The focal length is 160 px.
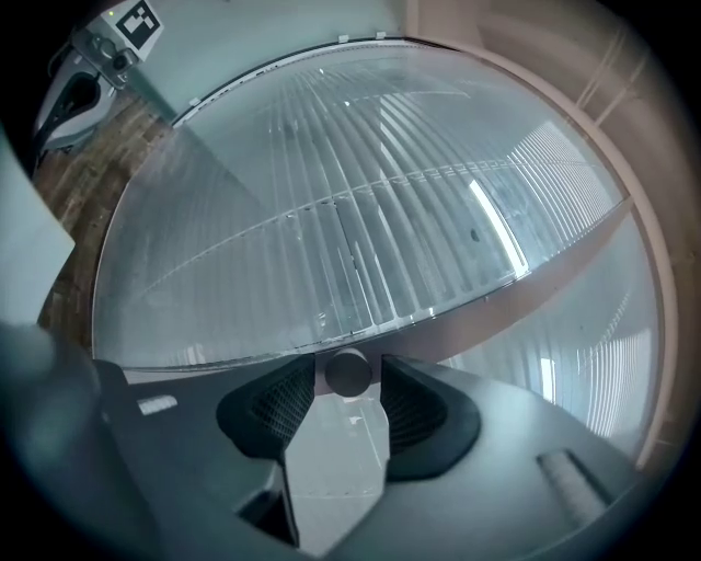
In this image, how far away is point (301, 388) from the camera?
0.076 meters

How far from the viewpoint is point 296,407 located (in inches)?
2.79

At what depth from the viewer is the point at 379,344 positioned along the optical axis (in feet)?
0.362

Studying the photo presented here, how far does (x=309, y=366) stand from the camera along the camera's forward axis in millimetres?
81

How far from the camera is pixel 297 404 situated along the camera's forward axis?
0.235 ft

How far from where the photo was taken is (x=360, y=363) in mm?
93

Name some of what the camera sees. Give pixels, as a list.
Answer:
- small round knob [347,374]
- blinds [362,197]

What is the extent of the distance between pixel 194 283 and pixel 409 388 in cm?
27.2

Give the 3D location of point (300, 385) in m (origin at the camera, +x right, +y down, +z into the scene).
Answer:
(-0.025, 0.057, 0.075)

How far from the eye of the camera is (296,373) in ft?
0.233

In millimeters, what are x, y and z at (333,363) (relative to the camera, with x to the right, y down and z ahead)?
(-10, 62, 108)

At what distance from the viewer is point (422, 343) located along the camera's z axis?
108mm
